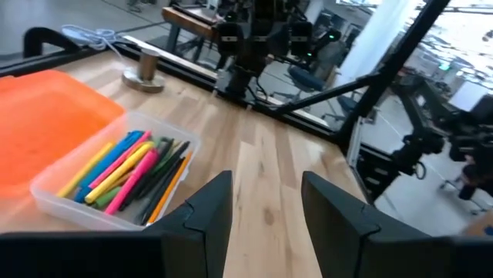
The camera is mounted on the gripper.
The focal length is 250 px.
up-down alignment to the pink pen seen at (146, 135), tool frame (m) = down 0.074
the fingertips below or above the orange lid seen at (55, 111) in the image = below
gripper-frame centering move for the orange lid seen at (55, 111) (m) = left 0.308 / down 0.032
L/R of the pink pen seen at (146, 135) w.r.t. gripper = left
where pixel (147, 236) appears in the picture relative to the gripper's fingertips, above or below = below
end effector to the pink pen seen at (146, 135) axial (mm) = 287
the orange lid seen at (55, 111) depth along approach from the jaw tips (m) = 0.275
